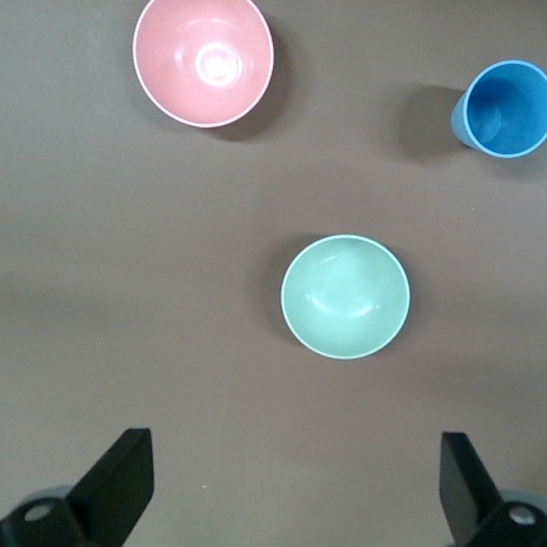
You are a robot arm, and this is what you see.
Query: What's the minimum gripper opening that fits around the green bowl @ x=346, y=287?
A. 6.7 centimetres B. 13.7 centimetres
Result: B.
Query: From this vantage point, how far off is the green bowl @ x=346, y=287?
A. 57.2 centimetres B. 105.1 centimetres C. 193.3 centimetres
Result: A.
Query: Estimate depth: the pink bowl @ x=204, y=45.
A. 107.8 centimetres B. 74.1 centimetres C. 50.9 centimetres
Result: C.
